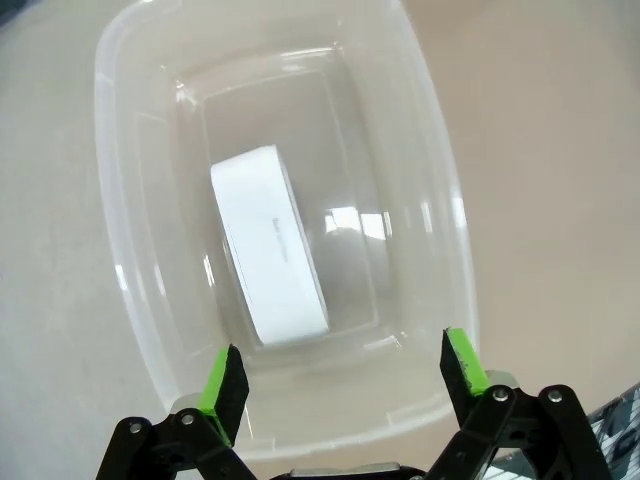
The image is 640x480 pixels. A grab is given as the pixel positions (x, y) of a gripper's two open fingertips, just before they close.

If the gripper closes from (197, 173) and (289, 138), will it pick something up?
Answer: No

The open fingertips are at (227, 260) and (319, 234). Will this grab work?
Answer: Yes

